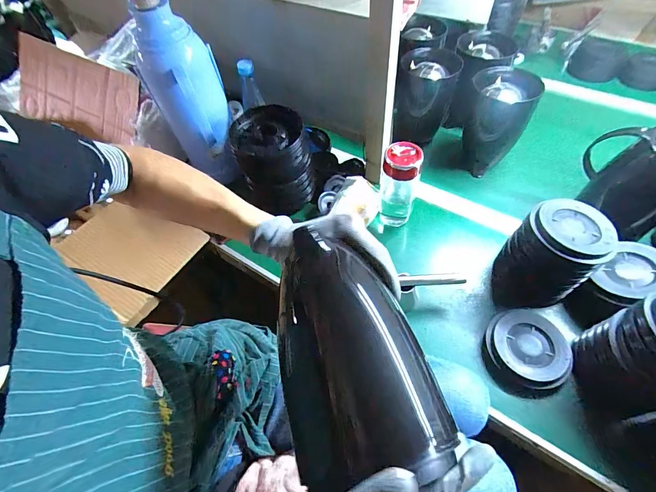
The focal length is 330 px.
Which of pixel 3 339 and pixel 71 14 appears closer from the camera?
pixel 3 339

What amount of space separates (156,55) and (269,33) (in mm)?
270

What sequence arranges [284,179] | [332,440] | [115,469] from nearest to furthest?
[115,469]
[332,440]
[284,179]

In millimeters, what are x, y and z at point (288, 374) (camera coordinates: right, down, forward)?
(-43, 139, 363)

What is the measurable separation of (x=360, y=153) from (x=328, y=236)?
565 mm

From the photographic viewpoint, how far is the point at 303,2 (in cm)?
56.9

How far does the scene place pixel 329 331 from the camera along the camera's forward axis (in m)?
0.35

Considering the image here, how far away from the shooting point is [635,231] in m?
0.60

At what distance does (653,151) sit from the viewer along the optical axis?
0.54 metres

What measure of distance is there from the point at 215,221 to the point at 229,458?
0.32 m

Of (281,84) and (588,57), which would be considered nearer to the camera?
(281,84)

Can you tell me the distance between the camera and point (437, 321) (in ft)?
1.90

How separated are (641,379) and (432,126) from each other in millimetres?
648

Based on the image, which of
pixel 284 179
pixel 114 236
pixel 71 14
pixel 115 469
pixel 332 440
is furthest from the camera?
pixel 71 14

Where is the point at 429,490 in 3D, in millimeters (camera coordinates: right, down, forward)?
(67, 161, 221)

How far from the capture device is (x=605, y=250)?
48.0cm

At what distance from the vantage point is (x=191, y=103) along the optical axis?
0.60m

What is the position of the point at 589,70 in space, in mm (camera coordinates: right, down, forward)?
(850, -567, 1070)

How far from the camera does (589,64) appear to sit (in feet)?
3.49

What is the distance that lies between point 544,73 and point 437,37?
49.1 cm

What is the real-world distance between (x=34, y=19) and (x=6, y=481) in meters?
1.54

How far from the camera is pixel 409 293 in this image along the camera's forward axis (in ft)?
1.84

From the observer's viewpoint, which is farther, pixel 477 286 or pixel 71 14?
pixel 71 14
